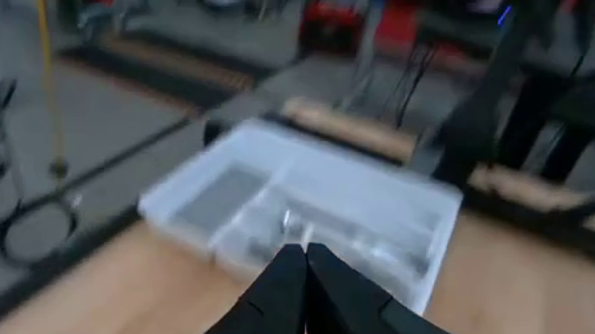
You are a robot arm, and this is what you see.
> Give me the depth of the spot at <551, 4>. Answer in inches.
Approximately 16.7 inches
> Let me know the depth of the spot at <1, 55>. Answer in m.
Approximately 3.088 metres
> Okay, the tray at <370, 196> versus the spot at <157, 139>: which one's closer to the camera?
The tray at <370, 196>
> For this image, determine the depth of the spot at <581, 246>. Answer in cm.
Approximately 67.5 centimetres
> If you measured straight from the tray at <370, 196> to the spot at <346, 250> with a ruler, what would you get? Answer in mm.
Approximately 143 millimetres
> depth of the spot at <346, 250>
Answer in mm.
Approximately 576 millimetres
